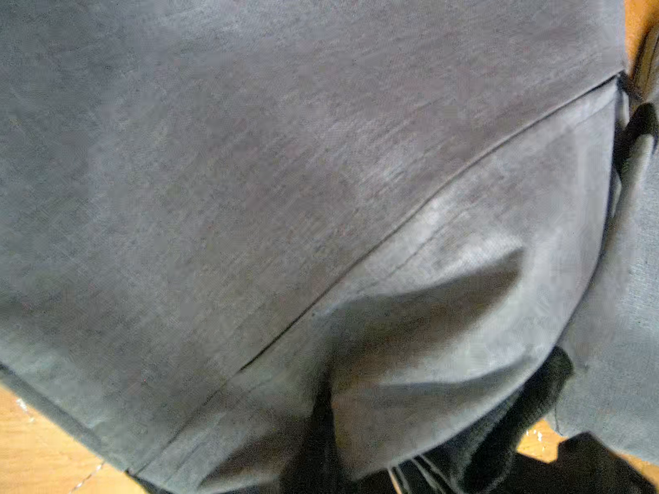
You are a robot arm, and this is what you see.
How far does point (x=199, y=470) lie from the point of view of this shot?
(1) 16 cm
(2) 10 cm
(2)

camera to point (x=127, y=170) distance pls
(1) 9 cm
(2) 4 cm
(1)

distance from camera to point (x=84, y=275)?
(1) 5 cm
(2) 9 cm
(2)

